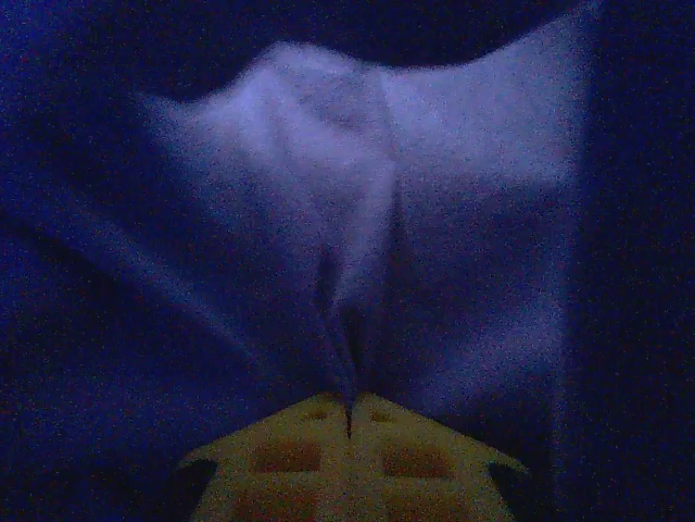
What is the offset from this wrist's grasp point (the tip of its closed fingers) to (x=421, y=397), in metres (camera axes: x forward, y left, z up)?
(0.002, -0.016, 0.003)

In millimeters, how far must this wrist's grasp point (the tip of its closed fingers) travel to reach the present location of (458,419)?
24

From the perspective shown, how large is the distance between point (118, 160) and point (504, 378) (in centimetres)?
10.6

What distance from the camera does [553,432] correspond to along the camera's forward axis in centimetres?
9.3

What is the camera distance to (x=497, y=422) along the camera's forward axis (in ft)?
0.307

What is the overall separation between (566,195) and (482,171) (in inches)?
0.82

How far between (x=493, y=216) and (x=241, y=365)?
0.069m

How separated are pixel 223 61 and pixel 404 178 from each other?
0.058 m

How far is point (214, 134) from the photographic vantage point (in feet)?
0.358

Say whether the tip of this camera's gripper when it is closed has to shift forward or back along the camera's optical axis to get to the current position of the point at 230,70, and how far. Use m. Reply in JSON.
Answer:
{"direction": "forward", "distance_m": 0.019}

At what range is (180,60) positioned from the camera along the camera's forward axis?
111mm

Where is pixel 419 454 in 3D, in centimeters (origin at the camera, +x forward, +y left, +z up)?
(7.2, -1.3, -3.3)

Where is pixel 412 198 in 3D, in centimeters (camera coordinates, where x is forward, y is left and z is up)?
(10.3, -1.6, 1.5)

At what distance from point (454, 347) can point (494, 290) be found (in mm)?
17

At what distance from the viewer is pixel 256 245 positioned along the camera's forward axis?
10.4 cm

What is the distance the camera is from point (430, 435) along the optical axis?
0.072 metres

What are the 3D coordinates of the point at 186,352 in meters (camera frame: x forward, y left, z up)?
(0.099, 0.037, -0.021)

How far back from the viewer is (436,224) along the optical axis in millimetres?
102

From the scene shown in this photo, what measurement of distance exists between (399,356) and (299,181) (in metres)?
0.049

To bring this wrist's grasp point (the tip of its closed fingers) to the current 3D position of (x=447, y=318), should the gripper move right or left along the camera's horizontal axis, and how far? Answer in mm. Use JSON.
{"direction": "right", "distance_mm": 23}

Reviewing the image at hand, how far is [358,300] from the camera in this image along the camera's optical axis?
0.098m

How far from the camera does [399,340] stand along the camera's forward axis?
0.326ft
